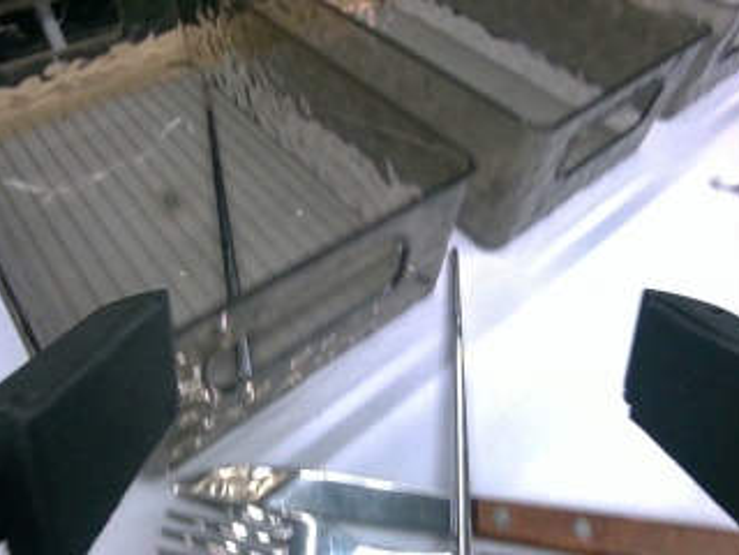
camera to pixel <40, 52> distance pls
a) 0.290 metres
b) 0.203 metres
a) 0.290 metres
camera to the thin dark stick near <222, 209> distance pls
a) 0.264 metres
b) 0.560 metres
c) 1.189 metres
a) 0.264 metres
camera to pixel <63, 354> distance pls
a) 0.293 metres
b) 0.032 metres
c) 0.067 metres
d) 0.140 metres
c) 0.067 metres
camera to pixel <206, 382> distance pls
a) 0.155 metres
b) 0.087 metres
a) 0.155 metres
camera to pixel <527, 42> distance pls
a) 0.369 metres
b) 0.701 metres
a) 0.369 metres
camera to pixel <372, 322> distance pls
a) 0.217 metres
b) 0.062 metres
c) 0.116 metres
a) 0.217 metres
